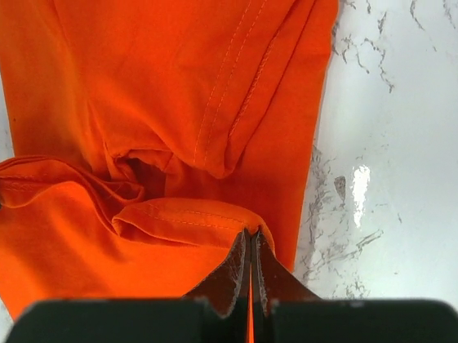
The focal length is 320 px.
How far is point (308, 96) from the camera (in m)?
0.181
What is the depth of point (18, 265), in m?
0.216
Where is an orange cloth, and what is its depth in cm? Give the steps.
Position in the image: (163, 116)
Opposite edges: (13, 158), (308, 158)
Size in the image = 308 - 13 = 295 px
True size ~ 18.2 cm
Depth = focal length * true size / size in the image = 320 * 18.2 / 295 = 19.7 cm
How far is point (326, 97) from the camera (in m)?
0.184
